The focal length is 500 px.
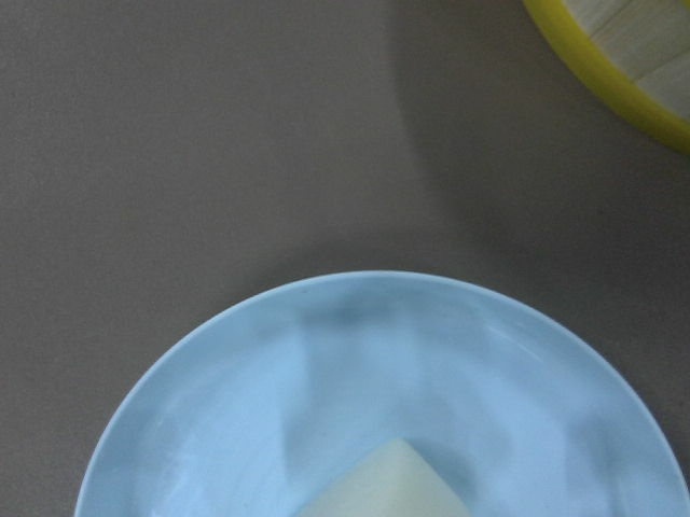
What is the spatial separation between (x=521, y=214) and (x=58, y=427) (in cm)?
17.5

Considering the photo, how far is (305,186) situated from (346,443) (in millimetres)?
86

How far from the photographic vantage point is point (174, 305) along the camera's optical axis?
17.1 centimetres

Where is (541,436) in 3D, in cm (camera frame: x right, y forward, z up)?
(6.2, 15.8, -5.6)

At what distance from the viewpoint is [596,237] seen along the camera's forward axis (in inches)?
6.44

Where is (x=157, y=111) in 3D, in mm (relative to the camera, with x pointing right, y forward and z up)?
(-63, 169, 50)

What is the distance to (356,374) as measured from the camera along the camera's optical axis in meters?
0.162

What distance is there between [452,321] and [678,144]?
8.8 centimetres

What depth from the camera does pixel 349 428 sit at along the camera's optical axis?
16.3 centimetres

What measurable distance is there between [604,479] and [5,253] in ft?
0.693

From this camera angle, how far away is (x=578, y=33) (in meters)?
0.146

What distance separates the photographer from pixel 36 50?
17.0 centimetres

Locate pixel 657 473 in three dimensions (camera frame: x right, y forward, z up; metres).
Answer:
(0.091, 0.146, -0.062)

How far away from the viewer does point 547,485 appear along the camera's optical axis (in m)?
0.159

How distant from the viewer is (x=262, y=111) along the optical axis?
0.167m

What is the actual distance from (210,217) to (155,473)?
3.36 inches

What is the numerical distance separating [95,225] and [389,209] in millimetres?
101

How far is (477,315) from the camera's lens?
0.153m
